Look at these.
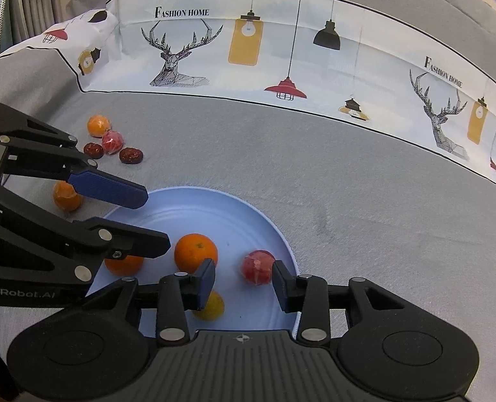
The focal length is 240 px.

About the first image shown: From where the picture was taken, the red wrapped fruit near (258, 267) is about 188mm away.
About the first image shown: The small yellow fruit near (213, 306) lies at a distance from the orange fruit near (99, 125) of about 312mm.
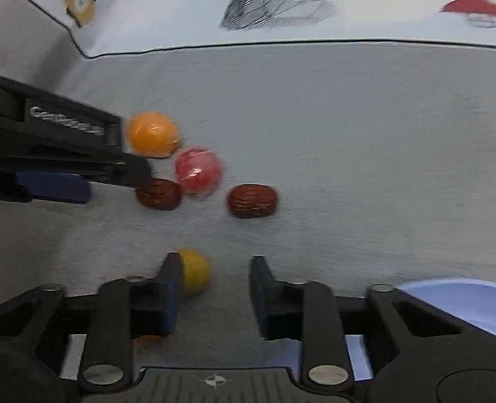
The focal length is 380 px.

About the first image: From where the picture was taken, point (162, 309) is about 68mm away.
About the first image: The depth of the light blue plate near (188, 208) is 238mm.
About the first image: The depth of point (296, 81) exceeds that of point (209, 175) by 156mm.
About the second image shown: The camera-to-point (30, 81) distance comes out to 325mm.
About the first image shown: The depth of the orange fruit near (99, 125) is 304mm.
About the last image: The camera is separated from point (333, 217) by 227mm.
